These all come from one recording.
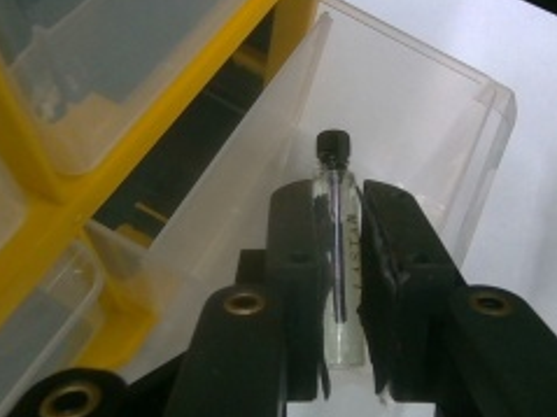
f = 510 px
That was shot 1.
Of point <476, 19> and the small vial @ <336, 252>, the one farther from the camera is point <476, 19>.
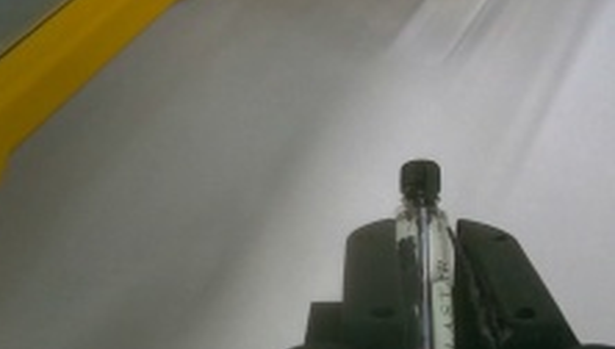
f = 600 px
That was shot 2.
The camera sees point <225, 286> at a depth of 16.0cm.
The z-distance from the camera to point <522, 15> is 22.0cm.
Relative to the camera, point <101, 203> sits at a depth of 16.9cm.
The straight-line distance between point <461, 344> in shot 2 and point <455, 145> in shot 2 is 11.4cm.
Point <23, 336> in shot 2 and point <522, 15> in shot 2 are 19.1cm apart.
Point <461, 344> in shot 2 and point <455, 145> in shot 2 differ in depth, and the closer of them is point <461, 344> in shot 2.
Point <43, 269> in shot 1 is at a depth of 11.9cm.
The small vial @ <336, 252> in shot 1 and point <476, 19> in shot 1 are 31.5cm apart.
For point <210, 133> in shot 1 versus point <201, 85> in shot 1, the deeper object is point <210, 133> in shot 1.
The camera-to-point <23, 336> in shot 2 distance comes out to 14.9cm.
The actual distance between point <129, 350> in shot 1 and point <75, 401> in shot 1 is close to 14.6cm.
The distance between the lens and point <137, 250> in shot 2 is 16.3cm.
